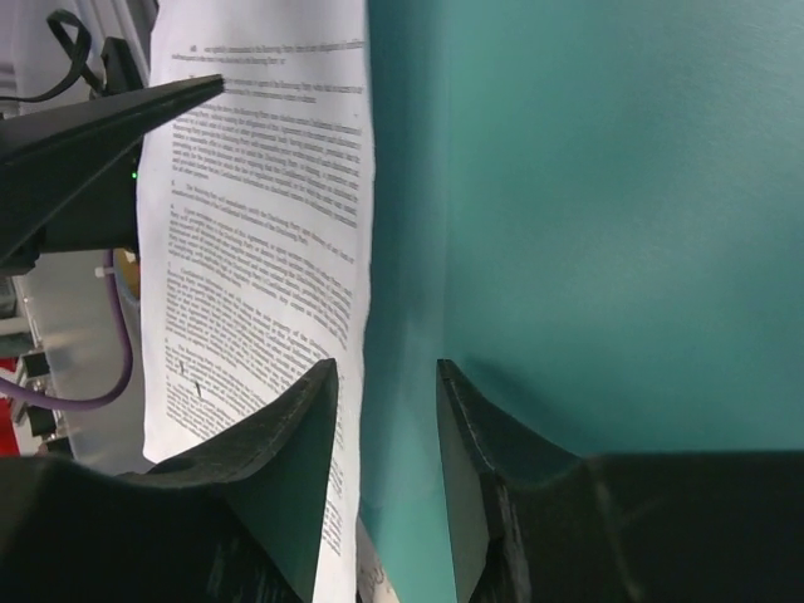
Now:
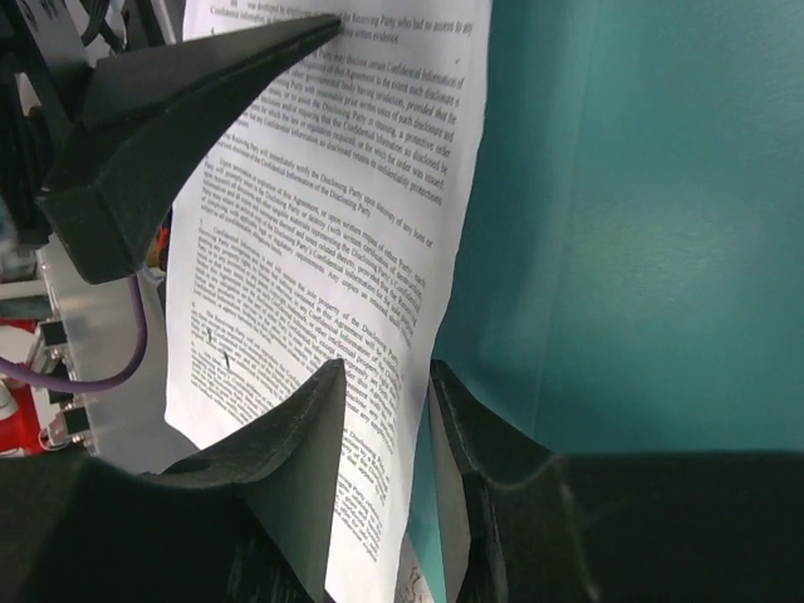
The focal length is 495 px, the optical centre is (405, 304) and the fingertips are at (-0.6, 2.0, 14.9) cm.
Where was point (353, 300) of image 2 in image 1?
[301, 319]
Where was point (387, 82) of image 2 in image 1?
[310, 134]
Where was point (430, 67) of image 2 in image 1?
[339, 120]
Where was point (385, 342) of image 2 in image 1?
[328, 351]
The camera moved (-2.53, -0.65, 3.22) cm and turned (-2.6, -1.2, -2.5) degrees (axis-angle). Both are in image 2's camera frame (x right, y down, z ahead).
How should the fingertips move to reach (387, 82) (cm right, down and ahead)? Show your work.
Match in image 1: (310, 134)
Lens distortion: small
With the camera's turn undone = (310, 134) rotated by (2.6, 1.2, 2.5) degrees = (327, 105)
Shift in x = 327 − 387 = -60 px
Pixels from centre = 327 − 405 = -78 px
Depth = (focal length × move right − pixels from centre × move ahead) / shift = (495 × (-2.53) − (-78) × 3.22) / (-60) = (-1252.35 − (-251.16)) / (-60) = -1001.19 / (-60) = 16.7 cm
Right of the camera = (x − centre x) × depth / focal length = (387 − 405) × 16.7 / 495 = -0.6 cm
Down from the camera = (y − centre y) × depth / focal length = (82 − 304) × 16.7 / 495 = -7.5 cm
From the fingertips = (right, down, depth) − fingertips = (-0.6, -7.5, 16.7) − (-0.6, 2.0, 14.9) = (0.0, -9.5, 1.8) cm
Would closing now pinch that exact spot? no
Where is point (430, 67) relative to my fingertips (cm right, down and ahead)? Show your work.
Match in image 1: (339, 120)
Lens distortion: small
With the camera's turn undone = (339, 120) rotated by (2.6, 1.2, 2.5) degrees = (357, 92)
Shift in x = 357 − 430 = -73 px
Pixels from centre = 357 − 405 = -48 px
Depth = (focal length × move right − pixels from centre × move ahead) / shift = (495 × (-2.53) − (-48) × 3.22) / (-73) = (-1252.35 − (-154.56)) / (-73) = -1097.79 / (-73) = 15.0 cm
Right of the camera = (x − centre x) × depth / focal length = (430 − 405) × 15.0 / 495 = 0.8 cm
Down from the camera = (y − centre y) × depth / focal length = (67 − 304) × 15.0 / 495 = -7.2 cm
From the fingertips = (right, down, depth) − fingertips = (0.8, -7.2, 15.0) − (-0.6, 2.0, 14.9) = (1.4, -9.2, 0.1) cm
Would closing now pinch that exact spot? no
